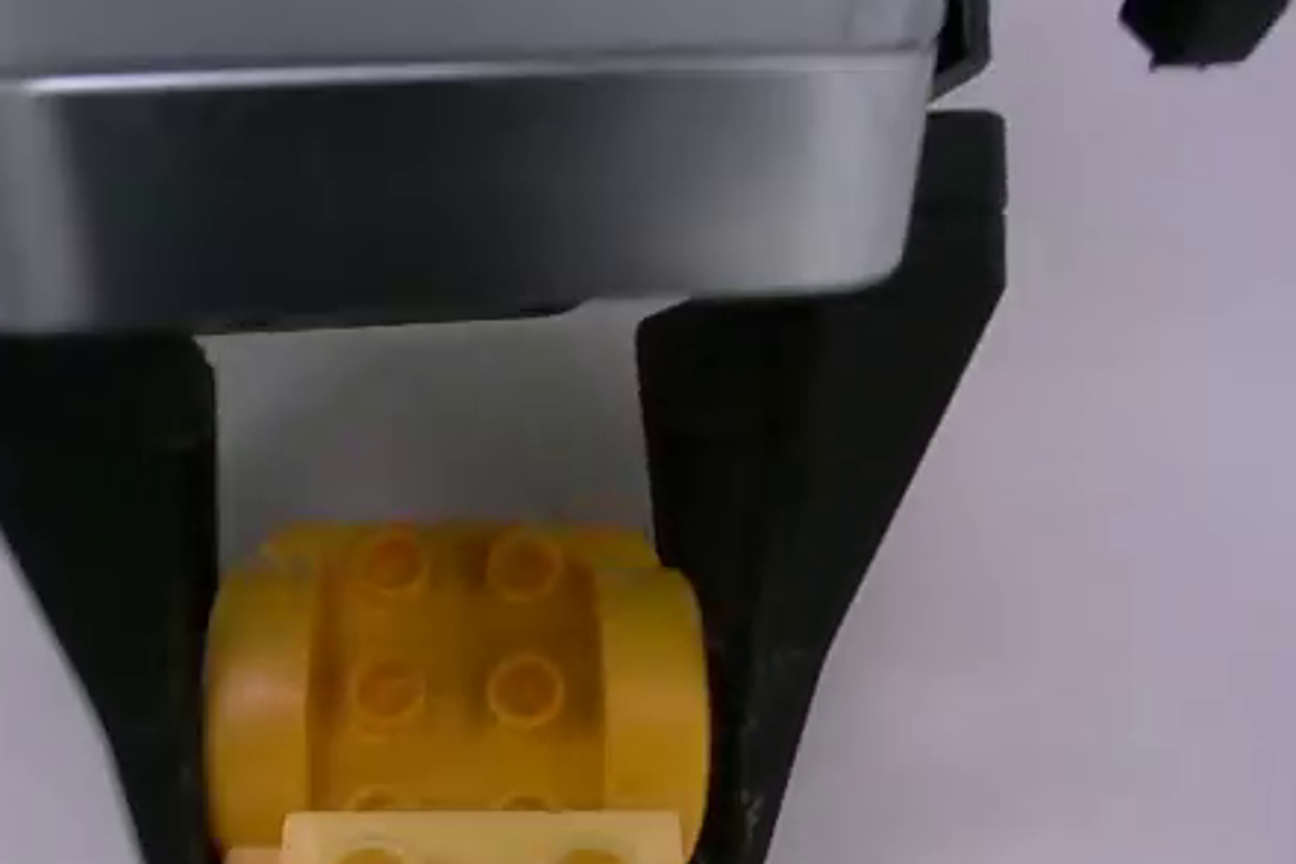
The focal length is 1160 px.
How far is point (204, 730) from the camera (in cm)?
12.2
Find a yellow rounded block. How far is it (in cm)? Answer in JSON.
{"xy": [462, 665], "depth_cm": 13.0}
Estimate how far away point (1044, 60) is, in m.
0.234
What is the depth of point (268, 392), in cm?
18.6
